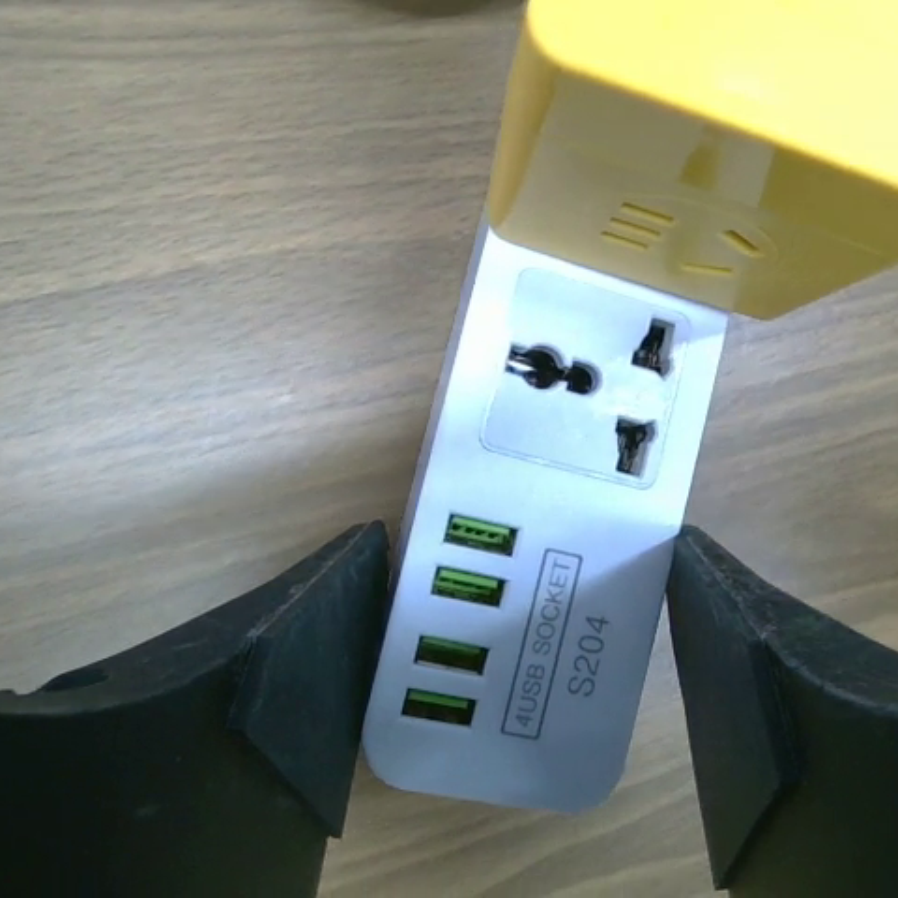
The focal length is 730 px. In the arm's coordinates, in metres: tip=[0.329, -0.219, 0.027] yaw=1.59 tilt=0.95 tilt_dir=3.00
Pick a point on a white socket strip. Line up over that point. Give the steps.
White socket strip: at (560, 449)
Spot straight below the gripper: (526, 539)
Error right in the picture ≈ 0.002 m
Error up in the picture ≈ 0.017 m
Picture right, in the arm's axes = (cos(yaw), sin(yaw)) = (cos(1.59), sin(1.59)) = (-0.019, 1.000)
Picture up, in the arm's axes = (-sin(yaw), cos(yaw)) = (-1.000, -0.019)
Move = error right × picture right + error up × picture up = 0.002 × (-0.019, 1.000) + 0.017 × (-1.000, -0.019) = (-0.017, 0.002) m
Target = tip + move = (0.329, -0.219) + (-0.017, 0.002) = (0.312, -0.217) m
Length of the move = √((-0.017)² + 0.002²) = 0.017 m
Lined up before moving (within 0.02 m)? 0.017 < 0.02, so yes
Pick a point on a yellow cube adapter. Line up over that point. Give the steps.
Yellow cube adapter: at (743, 158)
Spot straight below the gripper: (526, 539)
Error right in the picture ≈ 0.011 m
Error up in the picture ≈ 0.045 m
Picture right, in the arm's axes = (cos(yaw), sin(yaw)) = (cos(1.59), sin(1.59)) = (-0.019, 1.000)
Picture up, in the arm's axes = (-sin(yaw), cos(yaw)) = (-1.000, -0.019)
Move = error right × picture right + error up × picture up = 0.011 × (-0.019, 1.000) + 0.045 × (-1.000, -0.019) = (-0.045, 0.010) m
Target = tip + move = (0.329, -0.219) + (-0.045, 0.010) = (0.284, -0.209) m
Length of the move = √((-0.045)² + 0.010²) = 0.046 m
Lined up before moving (within 0.02 m)? 0.046 ≥ 0.02, so no
